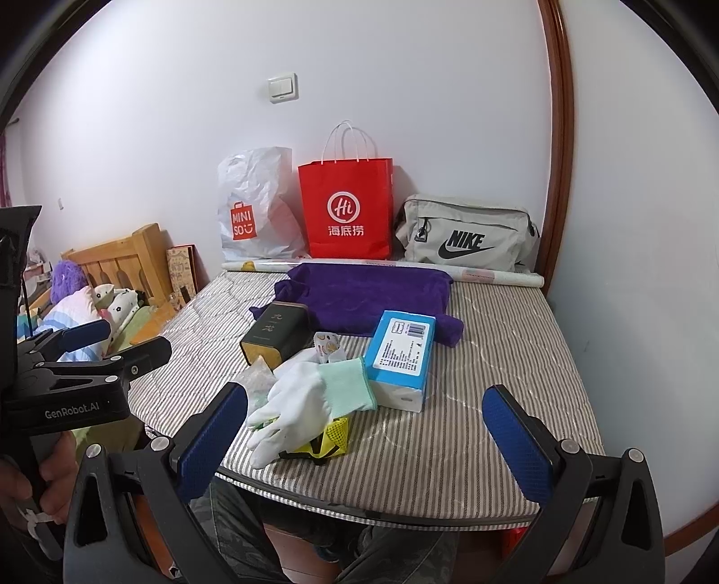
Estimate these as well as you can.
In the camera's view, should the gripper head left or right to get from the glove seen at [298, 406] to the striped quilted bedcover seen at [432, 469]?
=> right
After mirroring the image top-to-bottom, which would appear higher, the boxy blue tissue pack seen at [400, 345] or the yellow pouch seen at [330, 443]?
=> the yellow pouch
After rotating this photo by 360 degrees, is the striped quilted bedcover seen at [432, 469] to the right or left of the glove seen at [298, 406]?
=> right
